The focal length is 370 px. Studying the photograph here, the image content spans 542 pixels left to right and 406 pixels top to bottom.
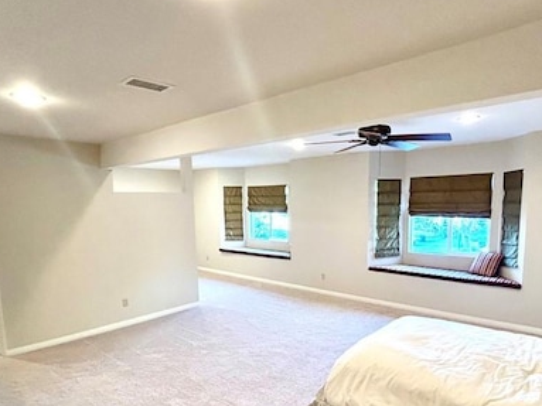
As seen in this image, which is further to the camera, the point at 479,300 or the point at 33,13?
the point at 479,300

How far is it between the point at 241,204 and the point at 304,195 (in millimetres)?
2115

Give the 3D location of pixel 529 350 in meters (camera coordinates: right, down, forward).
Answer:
(1.86, 1.05, 2.35)

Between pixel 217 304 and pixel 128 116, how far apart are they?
3298 millimetres

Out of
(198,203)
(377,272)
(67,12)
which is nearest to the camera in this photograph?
(67,12)

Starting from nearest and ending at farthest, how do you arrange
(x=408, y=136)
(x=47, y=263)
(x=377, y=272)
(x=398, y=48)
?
(x=398, y=48) → (x=408, y=136) → (x=47, y=263) → (x=377, y=272)

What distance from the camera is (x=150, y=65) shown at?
7.84 ft

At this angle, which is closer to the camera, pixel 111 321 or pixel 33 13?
pixel 33 13

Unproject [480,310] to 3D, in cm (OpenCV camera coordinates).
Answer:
(278, 143, 448)

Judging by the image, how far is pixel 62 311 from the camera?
14.8ft

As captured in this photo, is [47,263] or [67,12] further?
[47,263]

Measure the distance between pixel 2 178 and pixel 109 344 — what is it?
2148 millimetres

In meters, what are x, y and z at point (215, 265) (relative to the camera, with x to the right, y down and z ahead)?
(-1.25, 1.51, 8.46)

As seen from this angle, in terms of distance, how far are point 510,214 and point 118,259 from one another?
5356 mm

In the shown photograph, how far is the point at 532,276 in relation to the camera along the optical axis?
4.09 metres

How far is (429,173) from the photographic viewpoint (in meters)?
5.70

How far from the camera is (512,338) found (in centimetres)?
257

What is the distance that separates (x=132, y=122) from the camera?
12.7 ft

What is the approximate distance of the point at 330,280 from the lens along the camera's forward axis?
20.5 feet

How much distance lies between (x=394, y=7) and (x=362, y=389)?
2218 mm

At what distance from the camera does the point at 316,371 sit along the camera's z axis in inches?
131

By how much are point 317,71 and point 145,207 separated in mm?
3681

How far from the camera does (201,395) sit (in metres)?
2.97
